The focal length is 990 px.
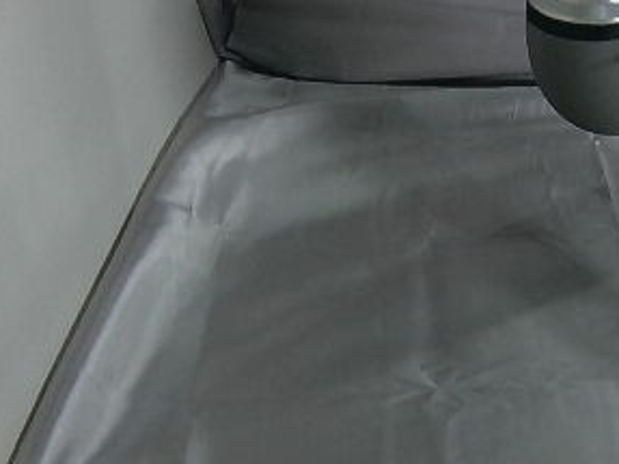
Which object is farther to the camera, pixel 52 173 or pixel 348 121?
pixel 348 121

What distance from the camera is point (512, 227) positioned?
94.3 centimetres

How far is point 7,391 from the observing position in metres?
0.679

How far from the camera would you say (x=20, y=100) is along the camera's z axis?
68.6cm

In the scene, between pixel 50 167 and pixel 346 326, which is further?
pixel 346 326

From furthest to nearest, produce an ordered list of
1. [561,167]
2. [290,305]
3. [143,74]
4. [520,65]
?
1. [520,65]
2. [561,167]
3. [143,74]
4. [290,305]

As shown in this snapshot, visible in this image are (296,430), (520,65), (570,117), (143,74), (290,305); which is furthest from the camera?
(520,65)

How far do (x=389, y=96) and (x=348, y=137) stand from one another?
0.124 m

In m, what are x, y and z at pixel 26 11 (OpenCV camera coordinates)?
(-0.187, -0.147, 0.697)

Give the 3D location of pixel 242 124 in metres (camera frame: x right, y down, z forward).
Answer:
(-0.068, -0.112, 1.051)

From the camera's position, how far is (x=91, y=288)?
822 mm

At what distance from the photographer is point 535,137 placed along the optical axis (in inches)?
42.91

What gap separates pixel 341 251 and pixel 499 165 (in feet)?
0.769

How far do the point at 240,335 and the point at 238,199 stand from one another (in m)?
0.178

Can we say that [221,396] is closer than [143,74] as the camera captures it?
Yes

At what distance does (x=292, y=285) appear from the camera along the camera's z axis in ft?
2.855

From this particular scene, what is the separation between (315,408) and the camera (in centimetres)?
75.0

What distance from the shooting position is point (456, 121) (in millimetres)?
1125

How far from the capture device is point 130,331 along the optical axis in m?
0.799

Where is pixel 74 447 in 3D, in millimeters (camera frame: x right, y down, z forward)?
(-159, 148, 708)

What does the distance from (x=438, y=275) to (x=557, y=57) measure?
0.234 m

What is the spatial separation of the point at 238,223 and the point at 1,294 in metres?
0.300

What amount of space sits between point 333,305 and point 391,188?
0.197 meters
